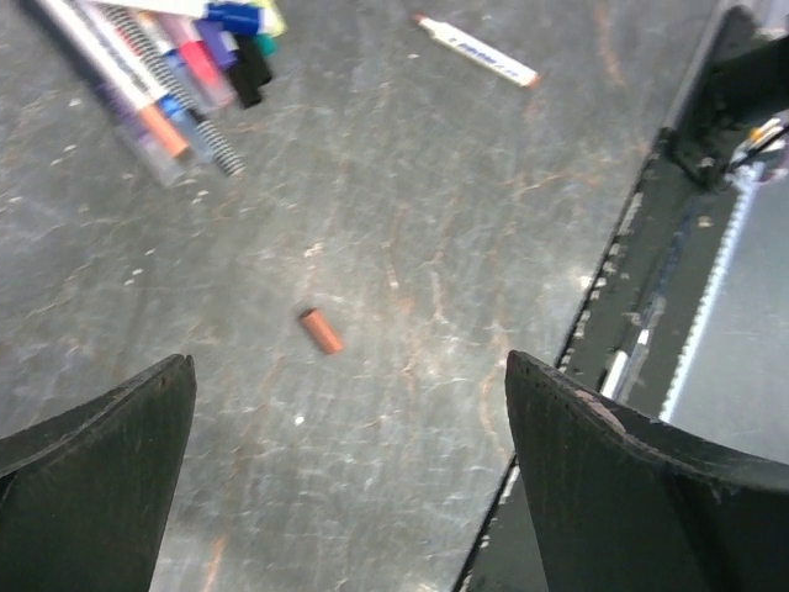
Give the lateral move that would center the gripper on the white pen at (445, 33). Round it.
7 cm to the right.

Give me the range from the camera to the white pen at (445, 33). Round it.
Approximately 39 cm.

